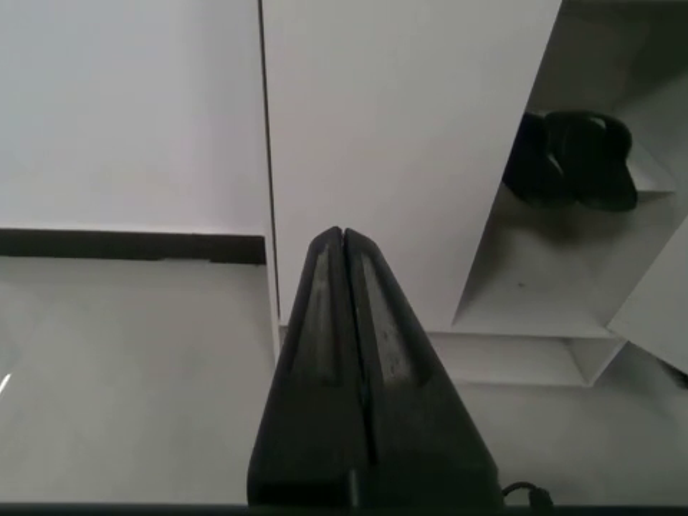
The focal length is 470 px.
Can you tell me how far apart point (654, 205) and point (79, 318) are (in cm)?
88.2

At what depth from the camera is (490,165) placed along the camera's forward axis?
19.75 inches

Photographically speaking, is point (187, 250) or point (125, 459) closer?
point (125, 459)

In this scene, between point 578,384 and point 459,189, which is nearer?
point 459,189

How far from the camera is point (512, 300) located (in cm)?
70.8

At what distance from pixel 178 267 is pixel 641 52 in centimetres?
80.7

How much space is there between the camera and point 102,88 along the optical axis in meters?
0.67

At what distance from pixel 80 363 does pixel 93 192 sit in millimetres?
293

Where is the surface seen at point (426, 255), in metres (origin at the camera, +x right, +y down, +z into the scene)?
(0.098, -0.002, 0.578)

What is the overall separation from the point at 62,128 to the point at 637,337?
891mm

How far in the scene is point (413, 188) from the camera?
0.52 m

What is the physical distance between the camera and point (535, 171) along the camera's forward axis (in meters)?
0.58

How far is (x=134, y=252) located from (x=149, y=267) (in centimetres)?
4.1

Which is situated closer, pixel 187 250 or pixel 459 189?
pixel 459 189

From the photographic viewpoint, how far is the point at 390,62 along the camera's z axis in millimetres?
424

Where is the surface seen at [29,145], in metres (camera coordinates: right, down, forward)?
(-0.514, -0.185, 0.725)

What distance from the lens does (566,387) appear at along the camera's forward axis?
76.8 cm

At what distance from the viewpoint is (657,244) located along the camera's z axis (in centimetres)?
60.3

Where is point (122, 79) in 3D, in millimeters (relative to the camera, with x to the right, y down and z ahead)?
(-323, -260, 660)

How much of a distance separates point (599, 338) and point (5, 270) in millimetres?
1028

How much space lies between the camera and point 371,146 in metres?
0.48
